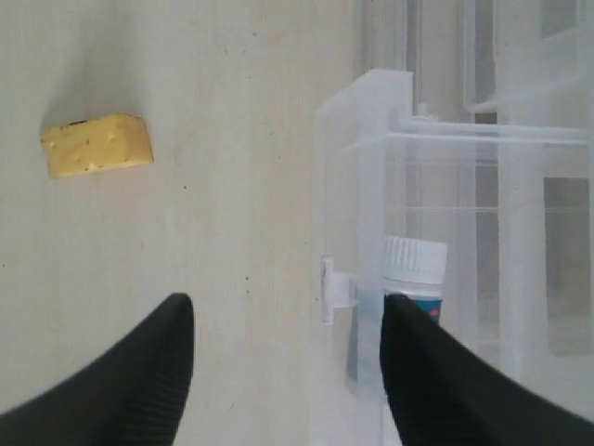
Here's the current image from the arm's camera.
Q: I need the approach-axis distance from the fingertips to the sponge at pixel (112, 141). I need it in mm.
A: 200 mm
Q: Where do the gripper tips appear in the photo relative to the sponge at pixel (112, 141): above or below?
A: below
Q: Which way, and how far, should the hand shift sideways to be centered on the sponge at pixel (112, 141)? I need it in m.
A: 0.119 m to the left
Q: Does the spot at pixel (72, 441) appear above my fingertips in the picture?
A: no
